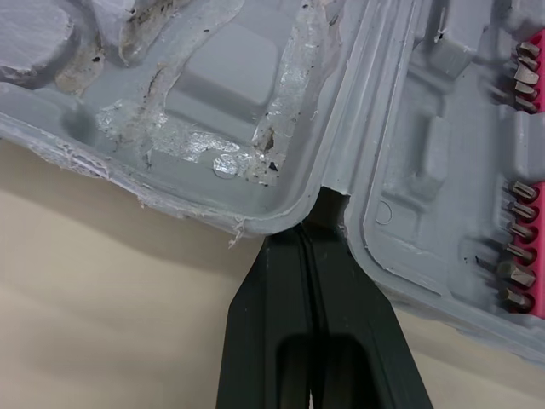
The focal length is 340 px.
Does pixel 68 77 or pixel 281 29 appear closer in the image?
pixel 68 77

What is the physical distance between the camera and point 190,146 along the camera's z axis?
98 mm

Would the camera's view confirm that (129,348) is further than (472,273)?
No

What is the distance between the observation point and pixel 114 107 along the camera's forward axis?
0.094m

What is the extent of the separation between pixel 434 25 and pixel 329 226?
10.4 centimetres

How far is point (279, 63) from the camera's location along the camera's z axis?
11.1cm

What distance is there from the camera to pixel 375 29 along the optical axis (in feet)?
0.345

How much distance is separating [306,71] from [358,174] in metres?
0.046

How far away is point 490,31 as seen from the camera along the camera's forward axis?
14.8cm

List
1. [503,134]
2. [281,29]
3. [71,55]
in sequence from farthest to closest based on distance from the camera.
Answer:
[503,134], [281,29], [71,55]

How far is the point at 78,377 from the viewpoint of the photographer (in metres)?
0.082

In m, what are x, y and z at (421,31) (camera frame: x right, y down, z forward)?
(0.059, -0.067, 0.128)

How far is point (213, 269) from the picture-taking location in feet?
0.313

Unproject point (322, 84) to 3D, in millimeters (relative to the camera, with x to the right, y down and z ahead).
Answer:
(16, -36, 98)

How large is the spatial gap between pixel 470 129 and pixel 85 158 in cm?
13.6

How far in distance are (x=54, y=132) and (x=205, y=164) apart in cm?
3.8

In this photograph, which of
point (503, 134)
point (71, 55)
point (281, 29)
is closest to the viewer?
point (71, 55)

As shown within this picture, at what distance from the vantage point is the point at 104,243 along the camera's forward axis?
0.092 meters

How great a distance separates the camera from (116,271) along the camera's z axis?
0.300 ft

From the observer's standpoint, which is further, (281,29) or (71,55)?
(281,29)

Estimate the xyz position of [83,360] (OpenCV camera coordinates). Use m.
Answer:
(-0.046, 0.039, 0.084)

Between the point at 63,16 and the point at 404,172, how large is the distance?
0.367ft

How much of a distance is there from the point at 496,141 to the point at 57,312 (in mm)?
164
